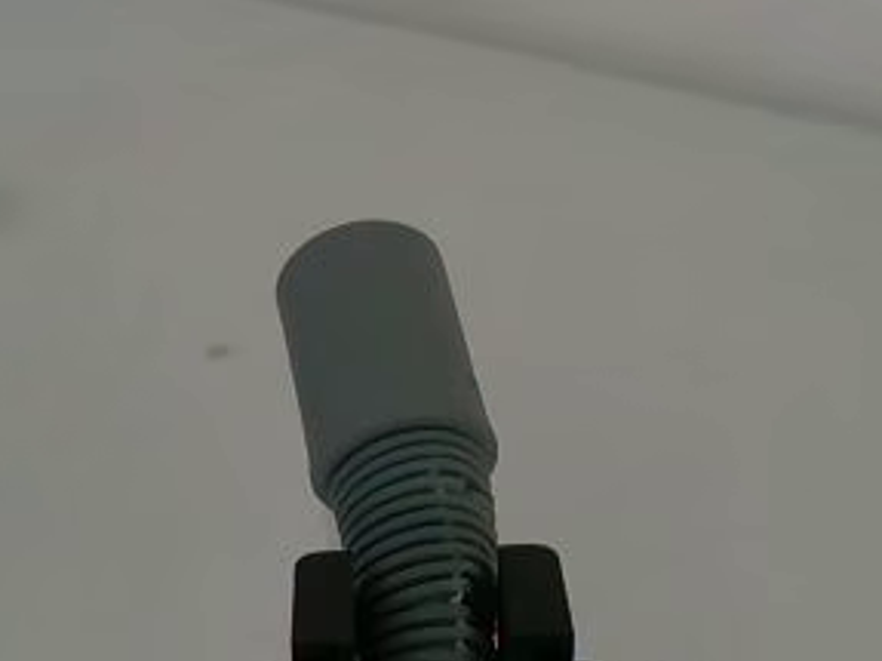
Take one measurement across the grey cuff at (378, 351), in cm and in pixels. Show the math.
Actual span ≈ 2.7 cm
Endpoints: (292, 371), (463, 333)
Span in pixels = √((463 - 292)² + (371 - 333)²) = 175 px
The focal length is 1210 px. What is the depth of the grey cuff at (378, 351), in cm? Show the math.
Depth = focal length · actual span / span in pixels = 1210 · 2.7 / 175 = 18.7 cm
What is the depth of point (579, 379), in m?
0.287
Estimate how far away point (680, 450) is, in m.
0.273
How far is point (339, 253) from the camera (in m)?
0.190
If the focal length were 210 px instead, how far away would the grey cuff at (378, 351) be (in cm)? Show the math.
Depth = focal length · actual span / span in pixels = 210 · 2.7 / 175 = 3.2 cm
